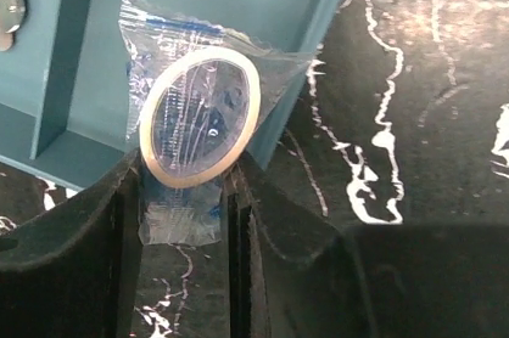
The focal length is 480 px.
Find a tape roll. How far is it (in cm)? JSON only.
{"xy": [202, 56], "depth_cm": 12.6}
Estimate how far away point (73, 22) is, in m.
0.163
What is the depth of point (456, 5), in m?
0.148
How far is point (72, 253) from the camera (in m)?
0.067
